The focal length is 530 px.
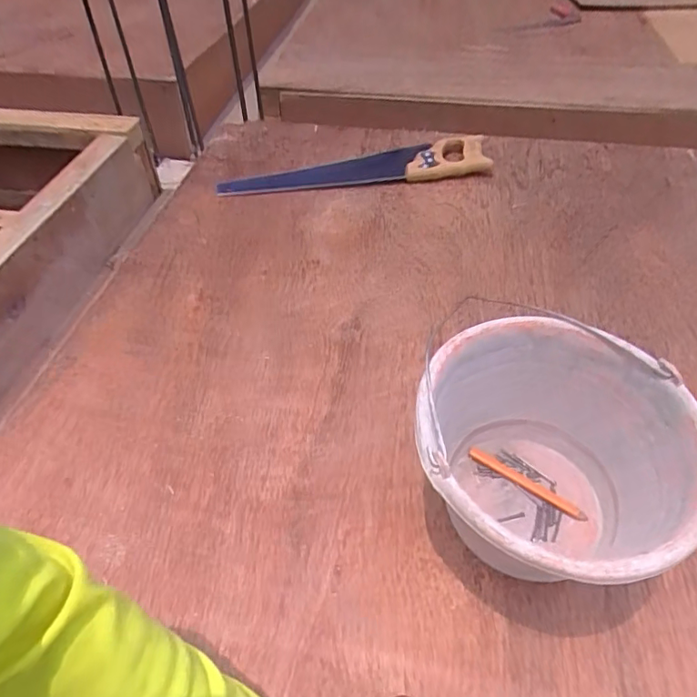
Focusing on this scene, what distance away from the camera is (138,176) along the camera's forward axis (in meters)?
1.213

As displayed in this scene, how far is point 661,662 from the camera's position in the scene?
47.3 centimetres

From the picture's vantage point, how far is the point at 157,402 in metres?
0.658

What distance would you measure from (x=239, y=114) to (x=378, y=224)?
96.5cm

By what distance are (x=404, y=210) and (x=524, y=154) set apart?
0.376m

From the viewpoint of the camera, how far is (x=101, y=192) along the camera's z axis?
1.066m

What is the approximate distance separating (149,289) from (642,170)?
993 millimetres

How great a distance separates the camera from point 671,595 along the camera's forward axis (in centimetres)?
51.2

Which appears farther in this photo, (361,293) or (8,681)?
(361,293)

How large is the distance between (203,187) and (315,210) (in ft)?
0.700

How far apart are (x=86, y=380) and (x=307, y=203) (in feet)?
1.644

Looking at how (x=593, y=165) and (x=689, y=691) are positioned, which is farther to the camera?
(x=593, y=165)

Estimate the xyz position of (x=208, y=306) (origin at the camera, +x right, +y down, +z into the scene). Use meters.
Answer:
(-0.206, -0.062, 0.780)

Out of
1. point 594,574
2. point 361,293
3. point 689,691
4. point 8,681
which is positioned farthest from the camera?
point 361,293

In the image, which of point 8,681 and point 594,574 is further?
point 594,574

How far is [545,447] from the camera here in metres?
0.594

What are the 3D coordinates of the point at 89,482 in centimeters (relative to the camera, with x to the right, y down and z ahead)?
(-28.7, 14.9, 58.6)

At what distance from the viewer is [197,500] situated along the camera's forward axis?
575 millimetres

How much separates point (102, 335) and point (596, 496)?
2.210 feet

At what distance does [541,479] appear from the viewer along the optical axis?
59.0 cm

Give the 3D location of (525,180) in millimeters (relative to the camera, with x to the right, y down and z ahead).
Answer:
(355, -337, 1060)

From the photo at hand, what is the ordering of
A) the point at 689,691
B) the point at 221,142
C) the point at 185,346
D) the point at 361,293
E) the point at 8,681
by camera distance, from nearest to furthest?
the point at 8,681 < the point at 689,691 < the point at 185,346 < the point at 361,293 < the point at 221,142

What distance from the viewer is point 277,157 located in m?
1.094
